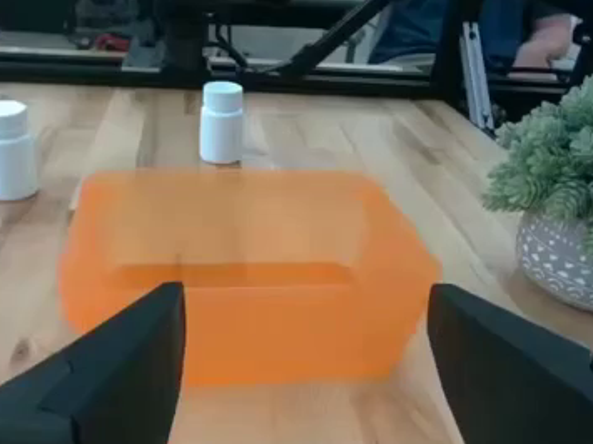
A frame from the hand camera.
[request] In this picture, how far from the camera is the orange basket (inches)? Digits only.
[reply] 14.8
[request] Give the true size of the orange basket along its longest axis. Report lengths in inches. Digits only.
[reply] 7.4
